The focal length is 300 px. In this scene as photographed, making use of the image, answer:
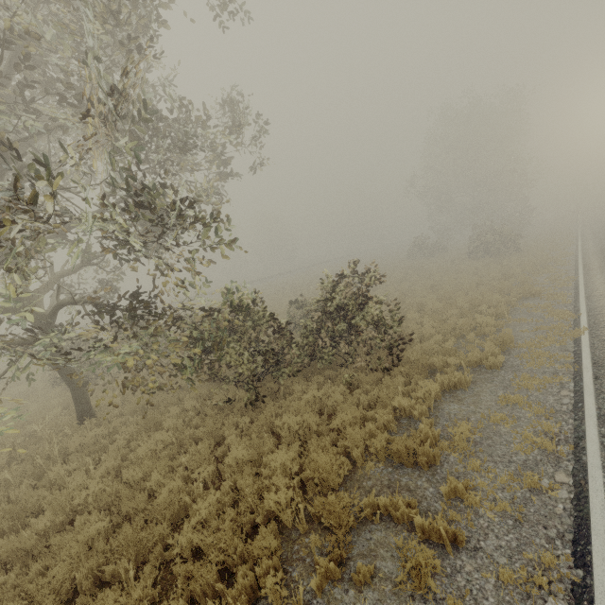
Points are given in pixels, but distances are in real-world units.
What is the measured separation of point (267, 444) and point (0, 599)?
16.1 ft

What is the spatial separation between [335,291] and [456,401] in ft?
15.4

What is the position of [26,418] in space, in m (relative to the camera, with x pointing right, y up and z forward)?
(-10.10, -4.24, 11.09)

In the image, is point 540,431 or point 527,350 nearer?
point 540,431

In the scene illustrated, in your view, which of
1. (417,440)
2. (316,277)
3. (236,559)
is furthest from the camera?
(316,277)

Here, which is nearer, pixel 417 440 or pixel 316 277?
pixel 417 440

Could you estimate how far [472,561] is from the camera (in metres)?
4.12

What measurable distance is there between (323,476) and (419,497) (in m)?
1.73

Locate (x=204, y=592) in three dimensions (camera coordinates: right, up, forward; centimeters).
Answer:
(-141, -419, 437)

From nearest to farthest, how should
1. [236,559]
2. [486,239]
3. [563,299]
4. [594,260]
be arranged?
1. [236,559]
2. [563,299]
3. [594,260]
4. [486,239]

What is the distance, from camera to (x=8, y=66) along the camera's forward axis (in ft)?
23.9

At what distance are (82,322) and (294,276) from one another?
27.5m

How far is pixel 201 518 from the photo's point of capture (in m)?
5.73

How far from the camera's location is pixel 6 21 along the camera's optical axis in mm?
4281

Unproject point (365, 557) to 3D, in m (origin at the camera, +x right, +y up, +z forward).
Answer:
(0.92, -3.74, 4.44)

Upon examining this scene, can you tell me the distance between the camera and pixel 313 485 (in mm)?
5965

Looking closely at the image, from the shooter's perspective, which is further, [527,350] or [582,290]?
[582,290]

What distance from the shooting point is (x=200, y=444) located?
7820 millimetres

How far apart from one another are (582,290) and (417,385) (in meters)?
11.5

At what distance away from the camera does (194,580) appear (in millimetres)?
4449

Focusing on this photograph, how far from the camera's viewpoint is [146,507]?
18.9ft
